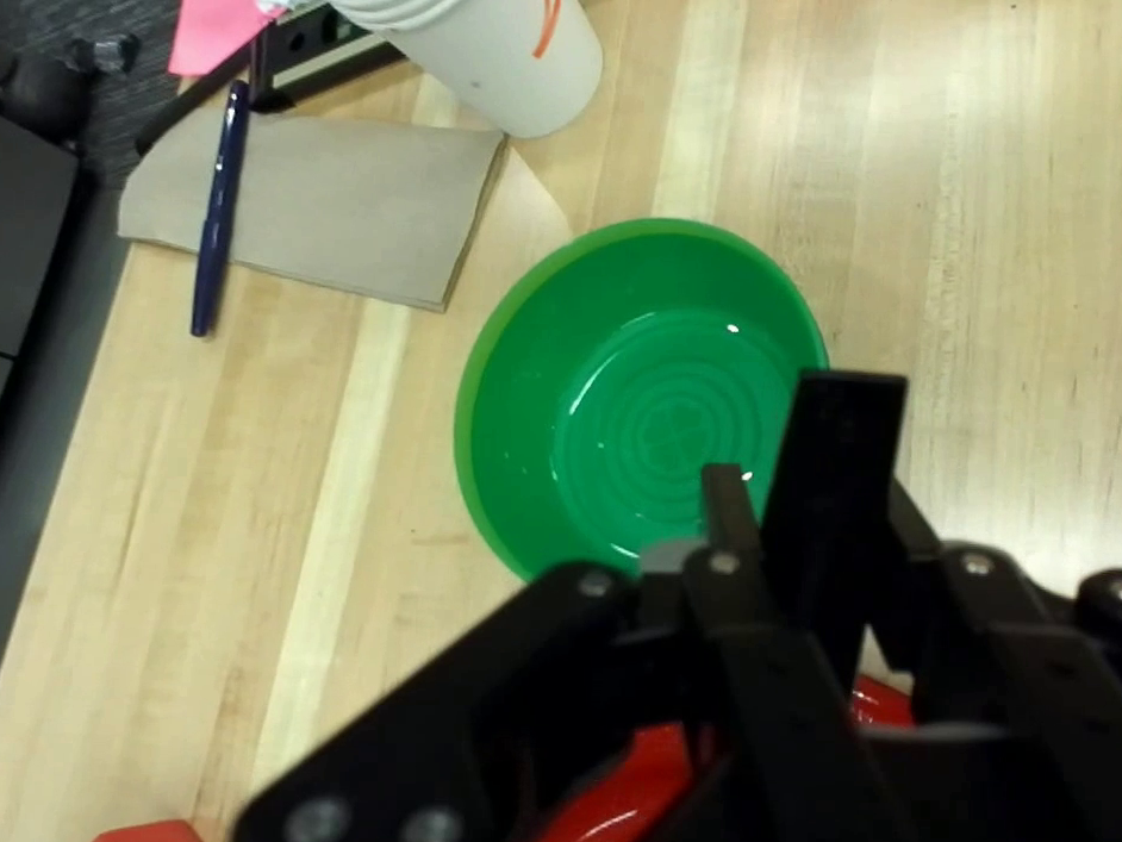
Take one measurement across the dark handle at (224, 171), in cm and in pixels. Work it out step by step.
True size ~ 13.6 cm
Edges: (202, 334), (238, 80)
Apparent size = sqrt((238 - 202)**2 + (334 - 80)**2) = 257 px
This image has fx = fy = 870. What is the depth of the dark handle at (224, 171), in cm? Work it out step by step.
Depth = focal length * true size / apparent size = 870 * 13.6 / 257 = 46.0 cm
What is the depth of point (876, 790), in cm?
7.5
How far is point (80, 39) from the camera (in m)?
2.665
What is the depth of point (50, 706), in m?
0.423
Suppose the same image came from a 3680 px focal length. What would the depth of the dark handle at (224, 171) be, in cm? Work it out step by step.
Depth = focal length * true size / apparent size = 3680 * 13.6 / 257 = 194.7 cm
